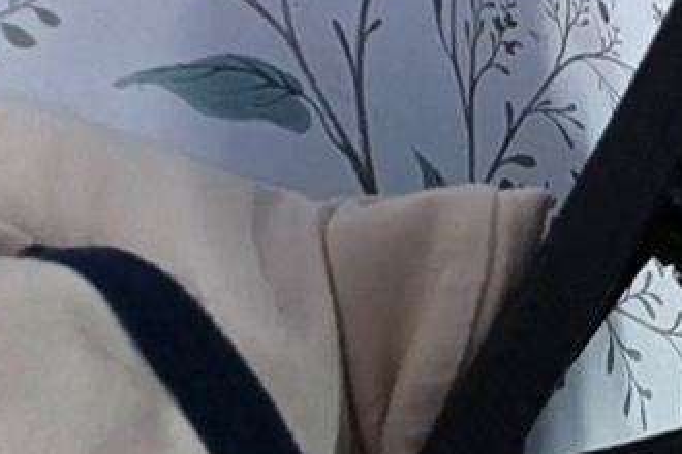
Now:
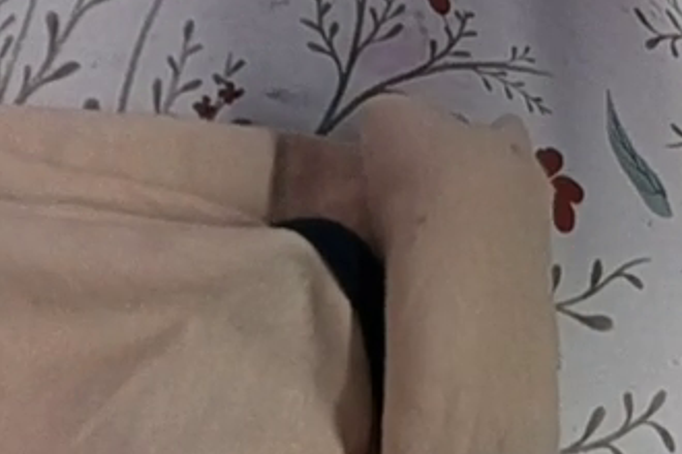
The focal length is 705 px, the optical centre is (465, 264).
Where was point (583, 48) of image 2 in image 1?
hidden
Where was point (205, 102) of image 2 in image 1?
[498, 20]
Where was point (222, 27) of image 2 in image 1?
out of view
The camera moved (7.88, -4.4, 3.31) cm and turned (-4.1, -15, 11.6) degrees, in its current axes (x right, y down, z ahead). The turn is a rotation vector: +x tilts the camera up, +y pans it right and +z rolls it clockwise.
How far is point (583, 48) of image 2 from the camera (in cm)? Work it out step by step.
Match in image 1: hidden, so can't triangulate
Estimated depth ≈ 16.1 cm
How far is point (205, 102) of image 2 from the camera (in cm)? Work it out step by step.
Match in image 1: (498, 20)
Lens distortion: too large to triangulate
Estimated depth ≈ 11.3 cm
